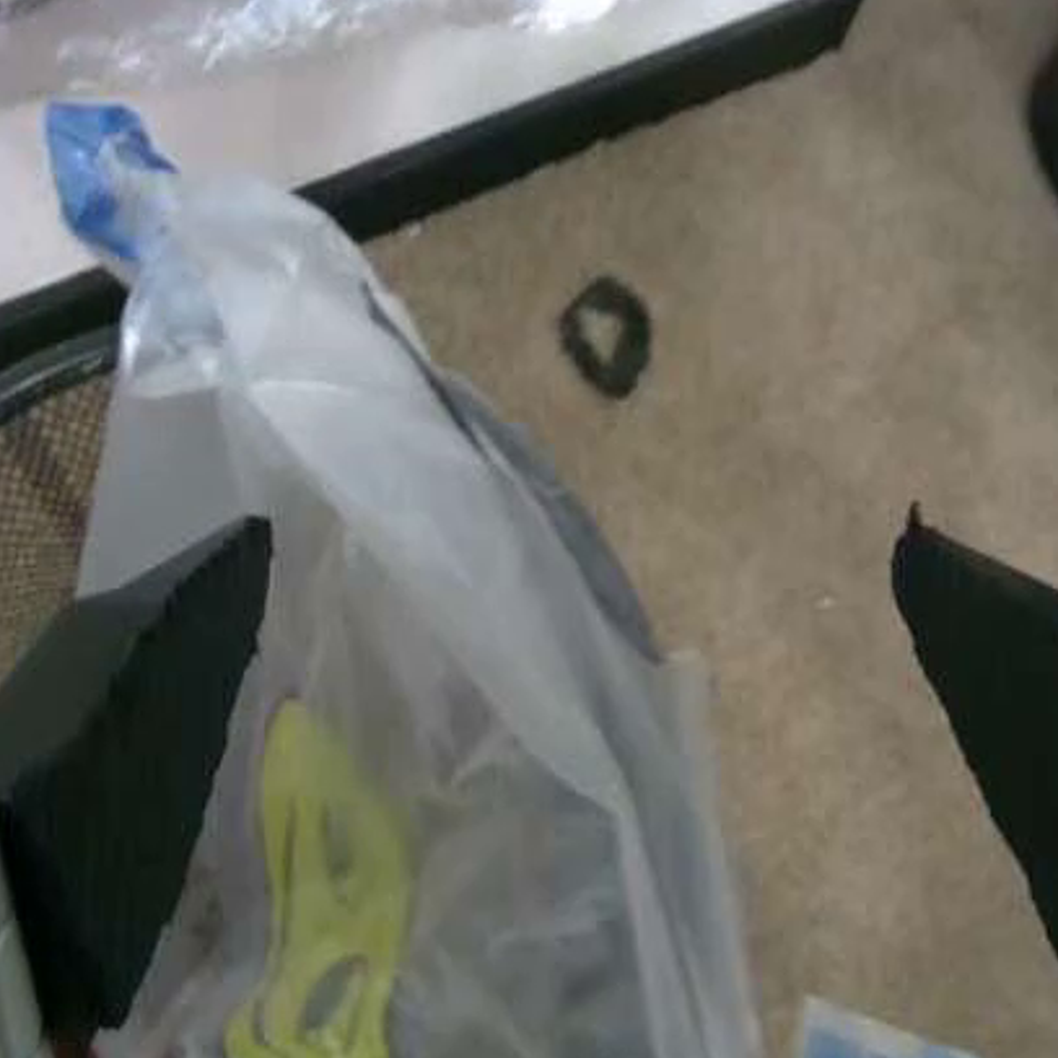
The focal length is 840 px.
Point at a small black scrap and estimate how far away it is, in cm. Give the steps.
Position in the image: (613, 372)
Edge pixels: (578, 370), (644, 304)
Size in the image = √((644 − 578)² + (370 − 304)²) = 93 px
Real size ≈ 6.2 cm
Depth = focal length × real size ÷ size in the image = 840 × 6.2 ÷ 93 = 56.0 cm
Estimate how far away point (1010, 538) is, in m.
0.55
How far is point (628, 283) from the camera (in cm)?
57.3
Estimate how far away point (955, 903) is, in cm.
47.0
